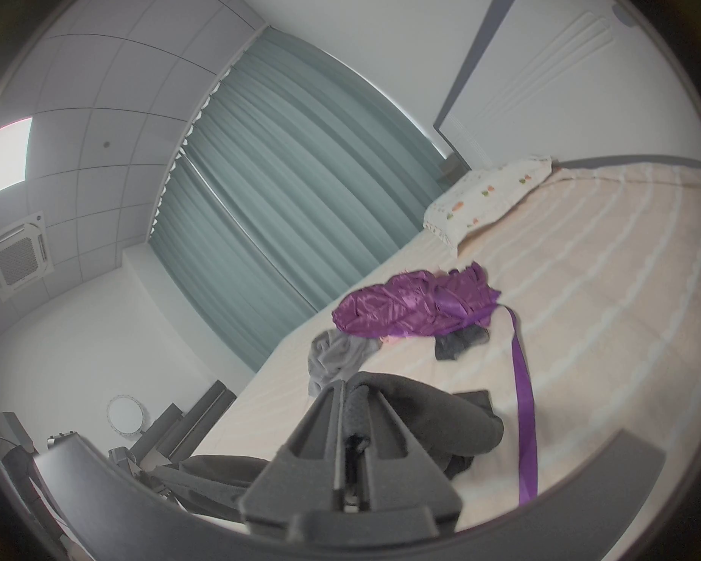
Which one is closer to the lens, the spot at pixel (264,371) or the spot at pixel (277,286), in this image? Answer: spot at pixel (264,371)
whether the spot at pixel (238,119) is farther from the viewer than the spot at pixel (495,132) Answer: yes
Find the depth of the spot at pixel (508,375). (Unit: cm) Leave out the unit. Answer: 18
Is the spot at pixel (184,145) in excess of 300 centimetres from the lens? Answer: no
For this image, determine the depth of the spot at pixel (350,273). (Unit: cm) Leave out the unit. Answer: 171
